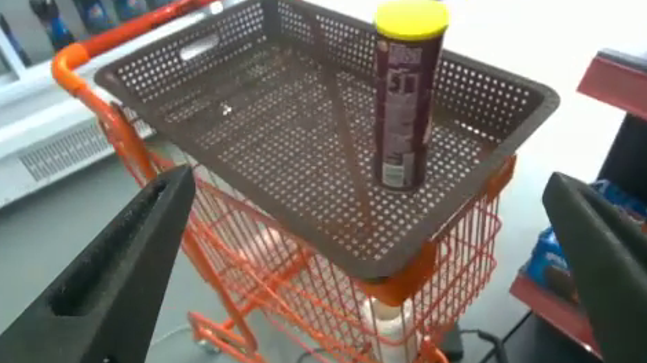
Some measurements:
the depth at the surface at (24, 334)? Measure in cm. 7.5 centimetres
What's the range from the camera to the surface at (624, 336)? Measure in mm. 87 millimetres
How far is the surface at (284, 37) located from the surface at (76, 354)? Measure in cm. 67.6 centimetres
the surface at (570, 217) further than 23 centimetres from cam Nope
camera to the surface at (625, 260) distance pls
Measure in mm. 91 millimetres
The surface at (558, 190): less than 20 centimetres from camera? Yep
